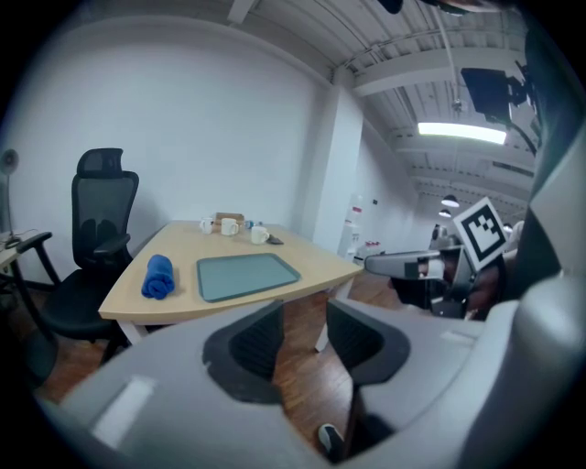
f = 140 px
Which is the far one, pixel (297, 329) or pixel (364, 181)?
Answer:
Pixel (364, 181).
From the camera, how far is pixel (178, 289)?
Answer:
28.6 cm.
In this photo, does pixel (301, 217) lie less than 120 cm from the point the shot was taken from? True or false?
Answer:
False.
